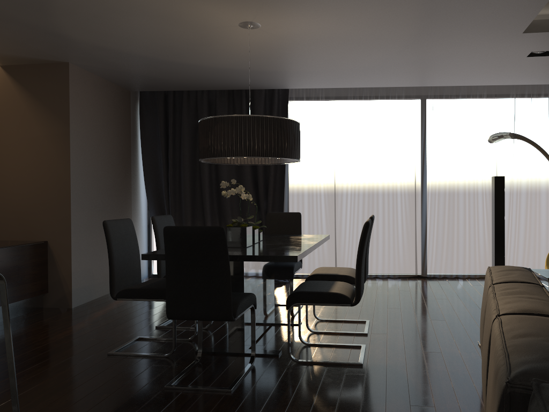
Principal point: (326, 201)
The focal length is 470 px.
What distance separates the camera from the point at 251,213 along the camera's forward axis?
6.34 metres

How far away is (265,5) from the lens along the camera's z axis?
11.1 feet

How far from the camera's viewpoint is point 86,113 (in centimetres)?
509

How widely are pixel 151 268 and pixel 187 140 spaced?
1900 mm

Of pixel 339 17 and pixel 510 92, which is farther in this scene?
pixel 510 92

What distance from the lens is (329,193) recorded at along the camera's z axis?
6464 millimetres

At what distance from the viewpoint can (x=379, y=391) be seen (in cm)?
273

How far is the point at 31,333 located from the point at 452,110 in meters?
5.38

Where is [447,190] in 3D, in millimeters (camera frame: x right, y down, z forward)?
(1642, -144, 6396)

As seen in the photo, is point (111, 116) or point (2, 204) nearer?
point (2, 204)

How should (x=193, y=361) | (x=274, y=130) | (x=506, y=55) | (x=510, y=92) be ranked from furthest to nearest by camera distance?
(x=510, y=92), (x=506, y=55), (x=274, y=130), (x=193, y=361)

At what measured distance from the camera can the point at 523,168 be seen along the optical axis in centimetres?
638

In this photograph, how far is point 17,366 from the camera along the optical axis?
124 inches

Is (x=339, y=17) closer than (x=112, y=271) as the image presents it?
No

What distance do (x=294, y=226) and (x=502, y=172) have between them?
10.4 ft

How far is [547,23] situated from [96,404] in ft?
14.1

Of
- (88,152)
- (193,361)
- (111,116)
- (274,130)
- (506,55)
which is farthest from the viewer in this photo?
(111,116)

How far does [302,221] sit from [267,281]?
2.47m

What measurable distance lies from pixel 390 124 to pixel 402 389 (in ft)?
14.1

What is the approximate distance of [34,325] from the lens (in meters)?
4.16

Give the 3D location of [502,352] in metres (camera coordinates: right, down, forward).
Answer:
(0.54, 0.47, 1.45)

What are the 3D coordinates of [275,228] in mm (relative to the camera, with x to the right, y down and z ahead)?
(-528, 284, 4873)

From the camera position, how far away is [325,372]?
303 cm
